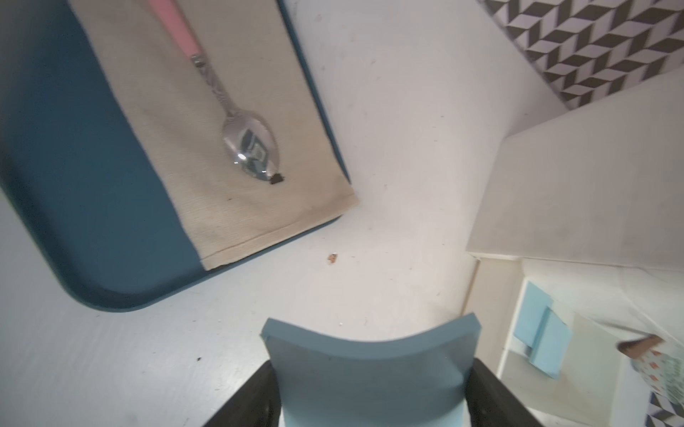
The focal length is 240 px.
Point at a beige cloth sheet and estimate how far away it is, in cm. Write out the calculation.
Position in the image: (238, 214)
Edge pixels: (137, 137), (300, 66)
Size in the image = sqrt((300 - 137)**2 + (137 - 66)**2) = 178 px
True size ~ 15.0 cm
Depth = focal length * true size / size in the image = 240 * 15.0 / 178 = 20.2 cm
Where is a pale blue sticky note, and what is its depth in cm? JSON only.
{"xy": [554, 335], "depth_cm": 36.9}
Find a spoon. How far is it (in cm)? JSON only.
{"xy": [248, 137], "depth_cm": 21.5}
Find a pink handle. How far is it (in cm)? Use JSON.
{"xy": [167, 11], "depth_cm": 19.2}
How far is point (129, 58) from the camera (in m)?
0.19
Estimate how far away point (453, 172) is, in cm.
31.9
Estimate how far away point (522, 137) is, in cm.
32.0
